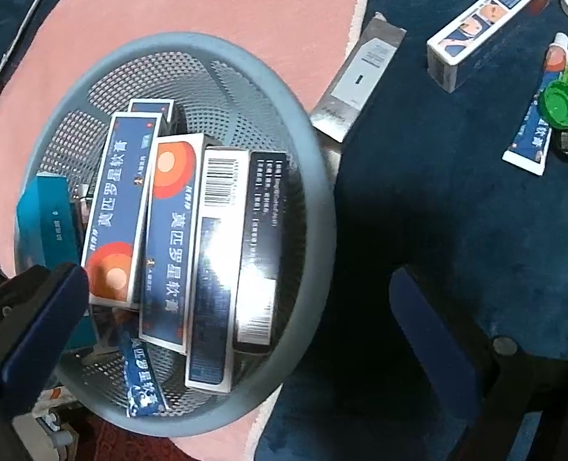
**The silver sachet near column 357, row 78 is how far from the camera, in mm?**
209mm

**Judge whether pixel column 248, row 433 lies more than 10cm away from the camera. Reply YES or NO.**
YES

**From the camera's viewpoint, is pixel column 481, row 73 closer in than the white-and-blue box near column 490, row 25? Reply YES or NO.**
NO

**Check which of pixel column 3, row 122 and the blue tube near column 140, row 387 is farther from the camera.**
pixel column 3, row 122

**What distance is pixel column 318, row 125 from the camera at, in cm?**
21.3cm

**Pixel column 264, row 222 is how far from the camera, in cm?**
17.2cm

